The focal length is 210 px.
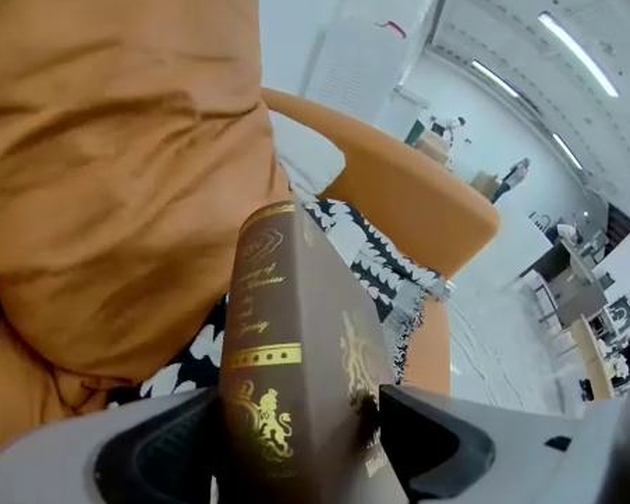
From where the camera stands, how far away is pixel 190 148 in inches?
5.69

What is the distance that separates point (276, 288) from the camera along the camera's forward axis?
9.7 centimetres

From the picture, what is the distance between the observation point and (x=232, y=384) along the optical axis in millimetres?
79

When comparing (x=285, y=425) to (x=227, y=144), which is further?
(x=227, y=144)

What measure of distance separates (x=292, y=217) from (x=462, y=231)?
1.362ft

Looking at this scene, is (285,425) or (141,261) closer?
(285,425)

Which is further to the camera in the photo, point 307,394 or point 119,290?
point 119,290

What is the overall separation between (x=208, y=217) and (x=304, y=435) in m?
0.161

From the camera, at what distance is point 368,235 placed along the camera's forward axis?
1.278 ft

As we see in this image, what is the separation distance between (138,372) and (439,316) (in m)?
0.444

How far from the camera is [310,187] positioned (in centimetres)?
36.7

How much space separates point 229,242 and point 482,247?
47.7 cm

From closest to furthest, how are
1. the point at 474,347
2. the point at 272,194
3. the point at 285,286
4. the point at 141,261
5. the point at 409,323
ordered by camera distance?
the point at 285,286
the point at 141,261
the point at 272,194
the point at 409,323
the point at 474,347

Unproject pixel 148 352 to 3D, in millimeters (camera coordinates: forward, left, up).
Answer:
(133, 140, -81)

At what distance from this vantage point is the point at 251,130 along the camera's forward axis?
20.8 centimetres

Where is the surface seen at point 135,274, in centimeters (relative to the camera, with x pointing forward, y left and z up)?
(11.6, 12.2, -1.2)

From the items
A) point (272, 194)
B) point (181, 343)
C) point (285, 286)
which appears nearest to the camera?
point (285, 286)

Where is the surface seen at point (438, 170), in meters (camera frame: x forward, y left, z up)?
(0.379, -0.238, 0.164)

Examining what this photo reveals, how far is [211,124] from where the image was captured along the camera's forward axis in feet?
0.523

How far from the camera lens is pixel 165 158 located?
128 mm

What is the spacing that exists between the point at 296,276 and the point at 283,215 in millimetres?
37

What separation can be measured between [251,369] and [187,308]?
0.368 ft

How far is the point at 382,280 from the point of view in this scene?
0.331m
